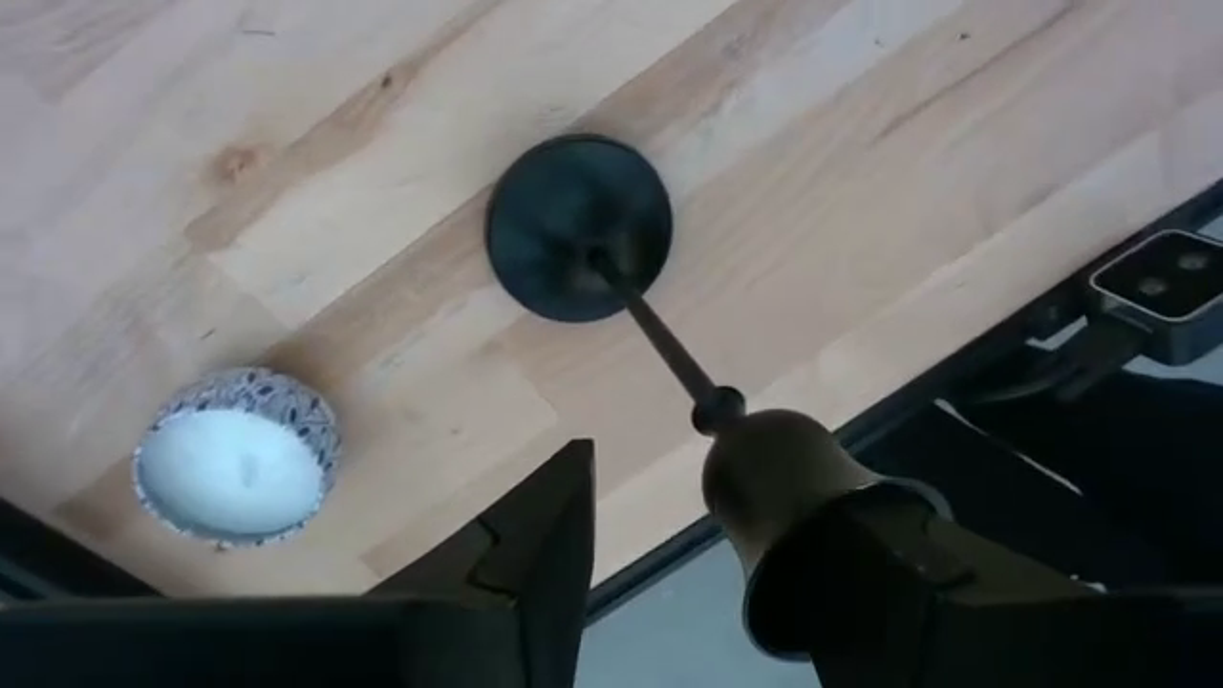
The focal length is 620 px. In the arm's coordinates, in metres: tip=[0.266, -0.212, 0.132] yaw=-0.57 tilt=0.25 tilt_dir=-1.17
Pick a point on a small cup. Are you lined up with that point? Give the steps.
Small cup: pixel (782, 486)
Where the gripper would land: (573, 240)
Error right in the image ≈ 0.006 m
Error up in the image ≈ 0.015 m, ignoring height (the point only appears below the landing spot because of the viewpoint)
Image right, in the arm's axes = (cos(yaw), sin(yaw)) = (cos(-0.57), sin(-0.57)) = (0.842, -0.540)
Image up, in the arm's axes = (-sin(yaw), cos(yaw)) = (0.540, 0.842)
Move = error right × image right + error up × image up = 0.006 × (0.842, -0.540) + 0.015 × (0.540, 0.842) = (0.013, 0.009) m
Target = tip + move = (0.266, -0.212) + (0.013, 0.009) = (0.279, -0.203) m
Distance to move = √(0.013² + 0.009²) = 0.016 m
Lined up (within 0.02 m)? 0.016 < 0.02, so yes
